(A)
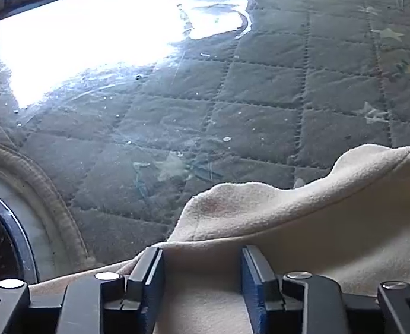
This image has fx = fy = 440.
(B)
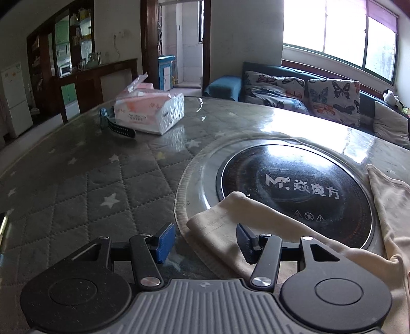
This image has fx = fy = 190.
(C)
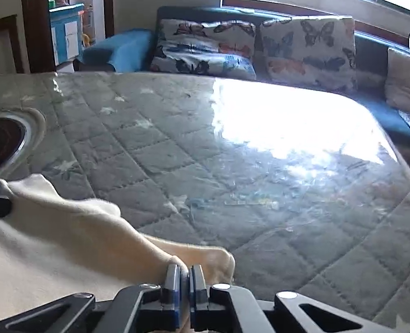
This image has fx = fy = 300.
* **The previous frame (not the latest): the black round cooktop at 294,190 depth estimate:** 233 mm.
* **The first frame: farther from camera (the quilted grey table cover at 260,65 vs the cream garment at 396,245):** The quilted grey table cover.
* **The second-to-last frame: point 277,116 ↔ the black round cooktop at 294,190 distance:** 286 mm.
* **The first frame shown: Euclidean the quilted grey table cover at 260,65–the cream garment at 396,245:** 192 mm.
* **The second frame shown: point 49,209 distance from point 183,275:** 203 mm.
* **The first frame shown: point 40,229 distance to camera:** 211 mm.
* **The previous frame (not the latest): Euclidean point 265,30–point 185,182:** 2053 mm.
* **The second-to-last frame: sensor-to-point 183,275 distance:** 145 mm.
